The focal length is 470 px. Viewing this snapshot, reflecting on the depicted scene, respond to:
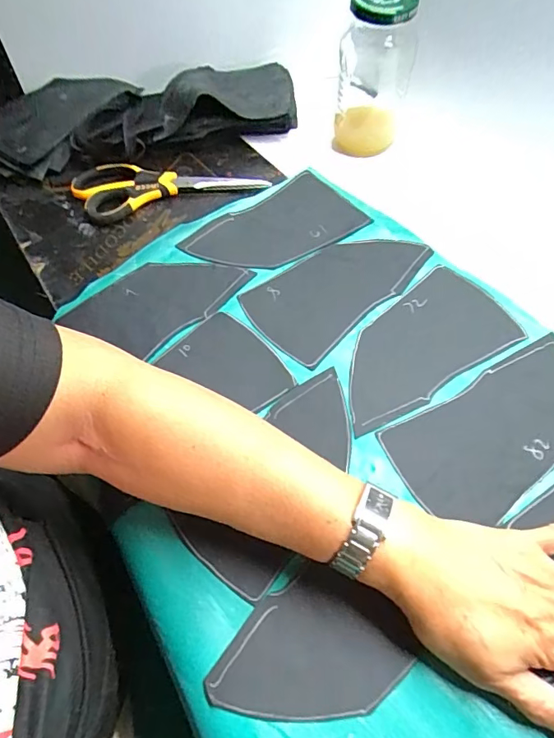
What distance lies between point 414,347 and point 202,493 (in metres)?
0.217

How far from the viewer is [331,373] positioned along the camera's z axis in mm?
383

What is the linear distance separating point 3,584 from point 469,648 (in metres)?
0.253

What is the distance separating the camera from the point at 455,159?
0.598 m

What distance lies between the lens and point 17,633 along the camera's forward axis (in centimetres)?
23.5

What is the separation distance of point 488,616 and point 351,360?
202 mm

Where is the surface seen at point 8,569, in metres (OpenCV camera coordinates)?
(-0.150, 0.112, 0.264)

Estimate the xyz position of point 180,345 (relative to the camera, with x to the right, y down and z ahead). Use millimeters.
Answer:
(-82, -20, 403)

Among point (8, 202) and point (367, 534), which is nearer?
point (367, 534)

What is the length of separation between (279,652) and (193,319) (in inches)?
10.32

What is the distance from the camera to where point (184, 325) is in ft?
1.357

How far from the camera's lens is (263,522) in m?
0.276

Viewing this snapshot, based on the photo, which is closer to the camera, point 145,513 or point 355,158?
point 145,513

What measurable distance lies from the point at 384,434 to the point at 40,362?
235 mm

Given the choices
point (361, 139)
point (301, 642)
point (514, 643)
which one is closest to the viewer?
point (514, 643)

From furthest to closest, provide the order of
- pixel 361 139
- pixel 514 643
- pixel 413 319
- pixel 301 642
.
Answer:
pixel 361 139 > pixel 413 319 > pixel 301 642 > pixel 514 643

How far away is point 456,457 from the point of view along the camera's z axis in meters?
0.343

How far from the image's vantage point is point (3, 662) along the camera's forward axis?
0.221m

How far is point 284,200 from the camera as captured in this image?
485 mm

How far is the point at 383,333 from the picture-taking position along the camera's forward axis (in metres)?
0.404

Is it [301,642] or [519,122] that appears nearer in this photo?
[301,642]

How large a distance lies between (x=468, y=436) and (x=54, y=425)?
0.281 meters

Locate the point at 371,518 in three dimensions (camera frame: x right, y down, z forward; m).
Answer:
(0.053, 0.084, 0.265)
